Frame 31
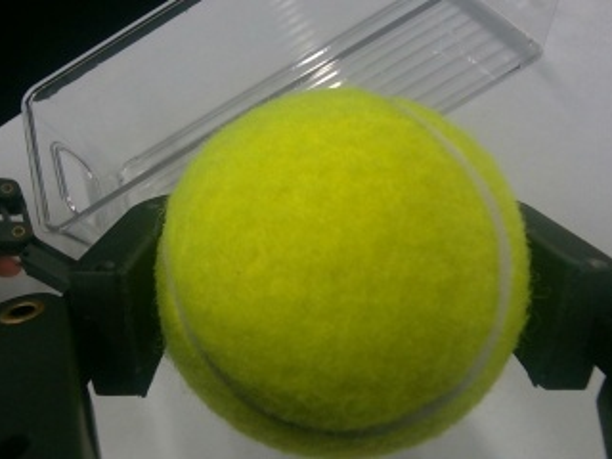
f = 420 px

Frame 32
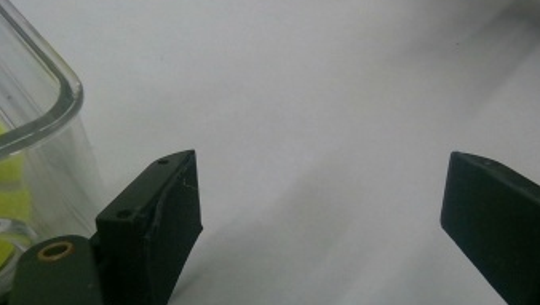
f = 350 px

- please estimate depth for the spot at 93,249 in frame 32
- 0.064 m
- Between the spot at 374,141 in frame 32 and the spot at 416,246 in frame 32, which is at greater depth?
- The spot at 374,141 in frame 32
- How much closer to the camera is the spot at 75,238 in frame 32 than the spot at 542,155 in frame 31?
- 0.138 m
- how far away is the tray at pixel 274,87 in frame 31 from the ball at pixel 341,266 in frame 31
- 0.230 m
